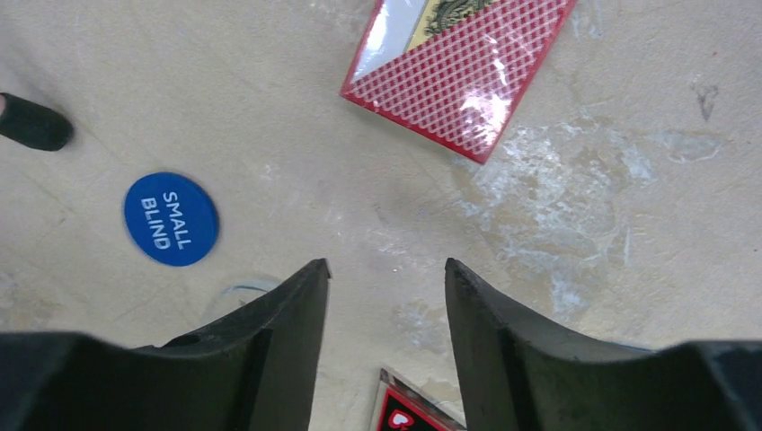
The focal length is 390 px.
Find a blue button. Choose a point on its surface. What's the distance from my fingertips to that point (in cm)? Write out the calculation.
Where the fingertips would meet: at (383, 290), depth ≈ 14.8 cm
Blue button: at (170, 213), depth ≈ 19.5 cm
Ahead = object depth − fingertip depth = 19.5 − 14.8 = 4.7 cm
Right of the fingertips ≈ -10.8 cm
Down from the fingertips ≈ -3.0 cm
Straight-line distance = √(ahead² + right² + down²) = √(4.7² + (-10.8)² + (-3.0)²) = 12.2 cm
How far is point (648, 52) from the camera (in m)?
0.158
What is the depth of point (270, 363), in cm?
7.3
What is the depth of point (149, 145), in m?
0.186
